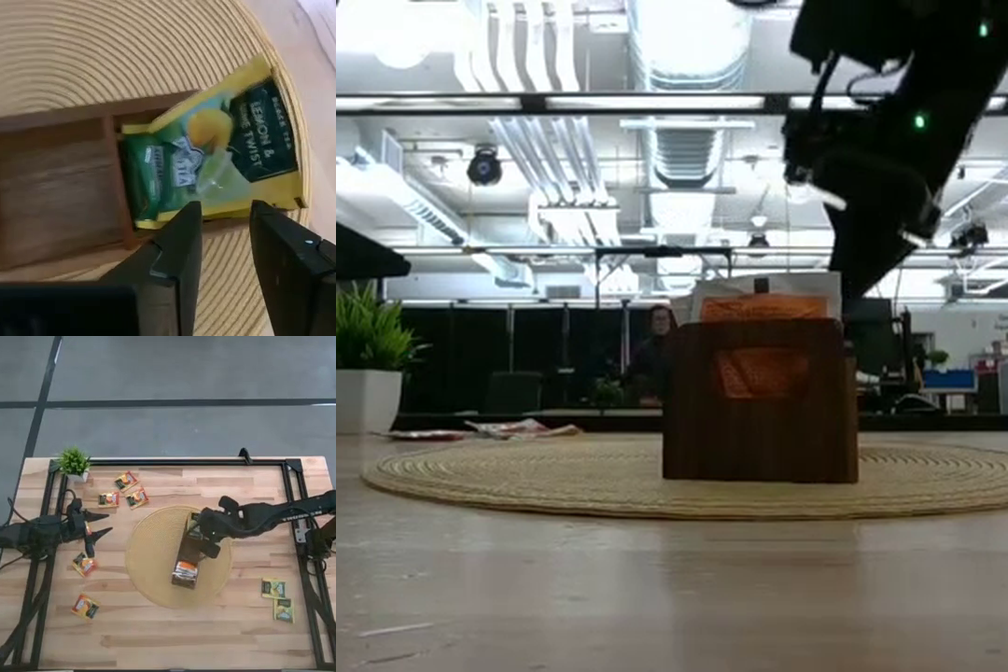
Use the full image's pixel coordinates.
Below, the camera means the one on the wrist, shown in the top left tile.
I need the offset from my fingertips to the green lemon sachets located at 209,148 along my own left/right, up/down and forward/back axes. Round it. Left by 1cm, up by 1cm, forward by 6cm.
